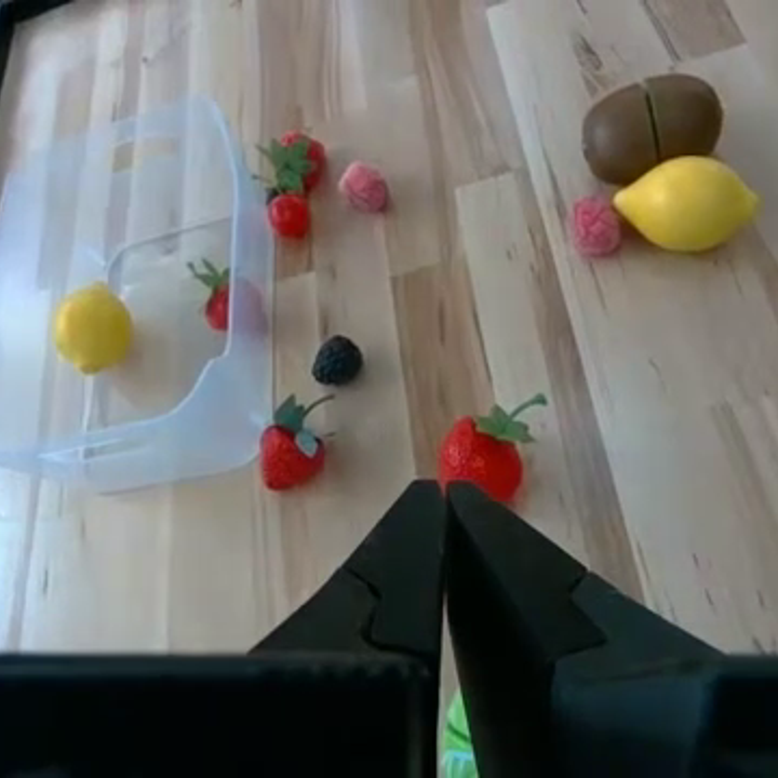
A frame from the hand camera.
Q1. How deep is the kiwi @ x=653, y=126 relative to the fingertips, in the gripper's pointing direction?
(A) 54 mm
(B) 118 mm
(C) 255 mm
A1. (C) 255 mm

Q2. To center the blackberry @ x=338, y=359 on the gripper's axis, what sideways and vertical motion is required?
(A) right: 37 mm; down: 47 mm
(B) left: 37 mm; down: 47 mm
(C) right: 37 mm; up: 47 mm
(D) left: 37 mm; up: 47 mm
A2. (B) left: 37 mm; down: 47 mm

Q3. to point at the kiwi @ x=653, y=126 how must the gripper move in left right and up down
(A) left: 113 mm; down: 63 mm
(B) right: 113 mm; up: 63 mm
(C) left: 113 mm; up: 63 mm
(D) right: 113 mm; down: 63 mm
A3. (B) right: 113 mm; up: 63 mm

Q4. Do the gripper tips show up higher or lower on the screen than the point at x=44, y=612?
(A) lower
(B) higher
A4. (B) higher

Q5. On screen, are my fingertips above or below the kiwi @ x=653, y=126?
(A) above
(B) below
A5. (B) below

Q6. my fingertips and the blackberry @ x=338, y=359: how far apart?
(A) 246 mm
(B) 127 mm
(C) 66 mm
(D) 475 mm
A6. (A) 246 mm

